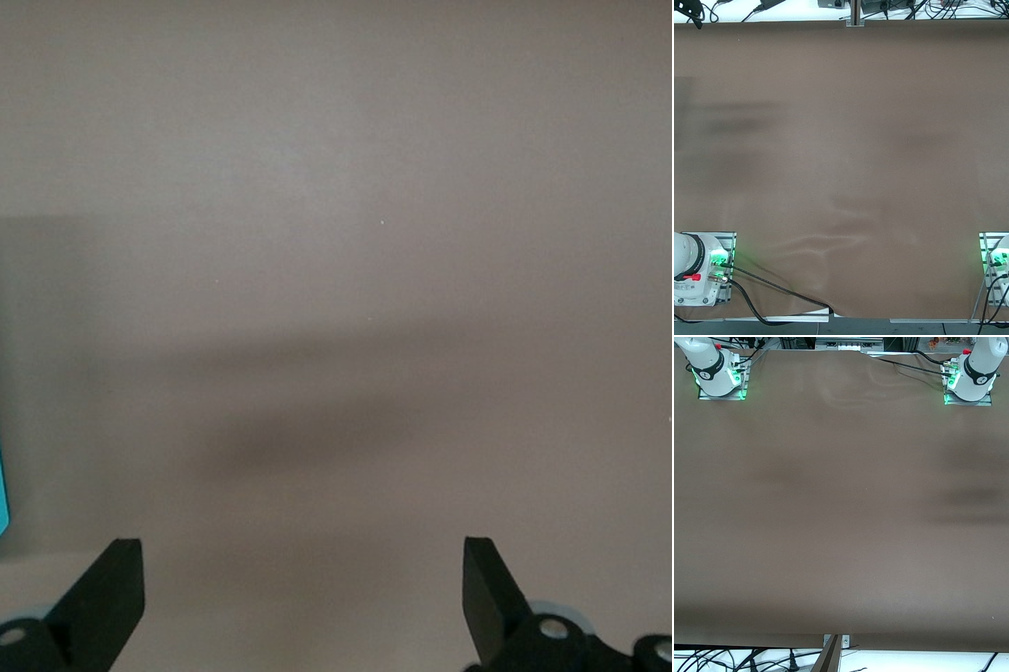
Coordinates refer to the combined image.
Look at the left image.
Query: Could you estimate how far pixel 231,183 is from the camera?
a. 81 cm
b. 131 cm
c. 31 cm
d. 50 cm
Result: d. 50 cm
Query: distance from camera to pixel 538,631?
a. 10 cm
b. 16 cm
c. 40 cm
d. 26 cm
Result: a. 10 cm
Query: Give the depth of pixel 445,111 relative to the camera.
a. 50 cm
b. 35 cm
Result: a. 50 cm
Query: Please compare pixel 226,81 and pixel 82,602 and say which is nearer to the camera.
a. pixel 82,602
b. pixel 226,81
Result: a. pixel 82,602
Query: What depth would a depth sensor at the camera report for pixel 241,445?
a. 16 cm
b. 55 cm
c. 29 cm
d. 8 cm
Result: b. 55 cm
Query: What's the depth to pixel 171,619?
a. 86 cm
b. 57 cm
Result: b. 57 cm
